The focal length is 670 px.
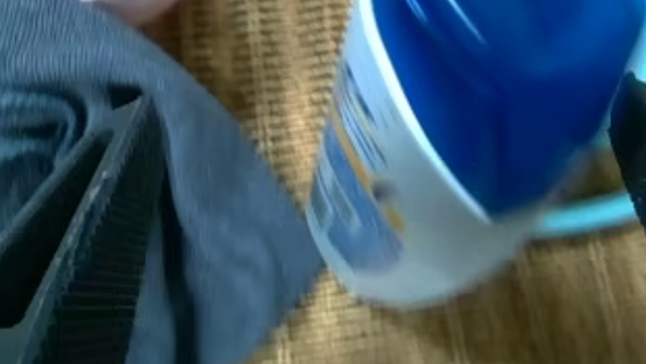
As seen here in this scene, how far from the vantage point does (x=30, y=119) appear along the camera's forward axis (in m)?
0.186

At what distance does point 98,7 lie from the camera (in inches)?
8.02

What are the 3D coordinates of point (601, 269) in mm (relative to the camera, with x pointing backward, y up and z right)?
(-247, -32, 102)

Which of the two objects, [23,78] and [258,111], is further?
[258,111]

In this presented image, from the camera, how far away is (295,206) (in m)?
0.235

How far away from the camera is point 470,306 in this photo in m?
0.244

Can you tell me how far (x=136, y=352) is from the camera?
19.7 cm

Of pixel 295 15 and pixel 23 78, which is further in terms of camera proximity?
pixel 295 15

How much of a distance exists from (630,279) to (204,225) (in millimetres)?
154

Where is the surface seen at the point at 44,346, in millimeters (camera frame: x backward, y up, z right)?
(-79, -19, -32)

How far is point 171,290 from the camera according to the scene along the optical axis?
8.79 inches

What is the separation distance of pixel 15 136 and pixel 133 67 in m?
0.037

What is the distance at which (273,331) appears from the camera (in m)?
0.239

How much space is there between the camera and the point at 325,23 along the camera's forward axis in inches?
10.87

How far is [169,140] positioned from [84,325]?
12.3cm

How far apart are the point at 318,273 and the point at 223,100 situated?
7.9 centimetres

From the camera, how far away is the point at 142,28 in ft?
0.900

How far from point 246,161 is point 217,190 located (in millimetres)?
14

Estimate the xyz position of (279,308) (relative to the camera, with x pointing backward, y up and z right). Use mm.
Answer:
(-232, -43, -15)
